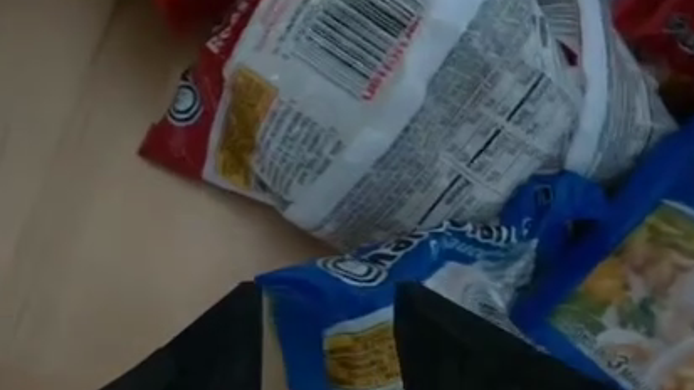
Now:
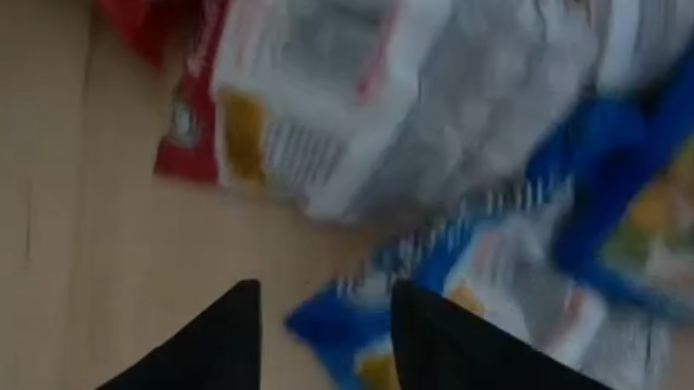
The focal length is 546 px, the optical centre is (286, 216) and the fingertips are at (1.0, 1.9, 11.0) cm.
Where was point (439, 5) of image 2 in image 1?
[457, 25]
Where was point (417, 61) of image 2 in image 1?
[429, 72]
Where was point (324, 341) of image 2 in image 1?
[293, 309]
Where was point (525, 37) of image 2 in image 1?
[528, 70]
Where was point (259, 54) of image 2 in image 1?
[282, 41]
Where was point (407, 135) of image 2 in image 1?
[404, 144]
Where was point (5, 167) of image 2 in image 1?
out of view
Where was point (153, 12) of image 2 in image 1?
out of view
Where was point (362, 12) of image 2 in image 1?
[387, 18]
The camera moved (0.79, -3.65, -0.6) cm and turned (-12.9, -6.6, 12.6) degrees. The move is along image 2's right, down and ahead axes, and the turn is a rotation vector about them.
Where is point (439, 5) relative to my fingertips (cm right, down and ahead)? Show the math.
In image 1: (457, 25)
Lens distortion: small
Without the rotation = (457, 25) rotated by (12.9, 6.6, -12.6) degrees = (486, -187)
Parallax in y = -187 - 5 = -192 px
Pixels from centre = -187 - 216 = -403 px
Depth = (focal length * move down - pixels from centre * move ahead) / parallax = (546 * (-3.65) - (-403) * (-0.6)) / (-192) = (-1992.9 - 241.8) / (-192) = -2234.7 / (-192) = 11.6 cm
Right of the camera = (x - centre x) * depth / focal length = (439 - 286) * 11.6 / 546 = 3.3 cm
Down from the camera = (y - centre y) * depth / focal length = (5 - 216) * 11.6 / 546 = -4.5 cm
Offset = (right, down, depth) - fingertips = (3.3, -4.5, 11.6) - (1.0, 1.9, 11.0) = (2.3, -6.4, 0.6) cm
Between the fingers? no
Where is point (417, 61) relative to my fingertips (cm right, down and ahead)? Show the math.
In image 1: (429, 72)
Lens distortion: small
Without the rotation = (429, 72) rotated by (12.9, 6.6, -12.6) degrees = (462, -118)
Parallax in y = -118 - 61 = -179 px
Pixels from centre = -118 - 216 = -334 px
Depth = (focal length * move down - pixels from centre * move ahead) / parallax = (546 * (-3.65) - (-334) * (-0.6)) / (-179) = (-1992.9 - 200.4) / (-179) = -2193.3 / (-179) = 12.3 cm
Right of the camera = (x - centre x) * depth / focal length = (417 - 286) * 12.3 / 546 = 3.0 cm
Down from the camera = (y - centre y) * depth / focal length = (61 - 216) * 12.3 / 546 = -3.5 cm
Offset = (right, down, depth) - fingertips = (3.0, -3.5, 12.3) - (1.0, 1.9, 11.0) = (2.0, -5.4, 1.3) cm
Between the fingers? no
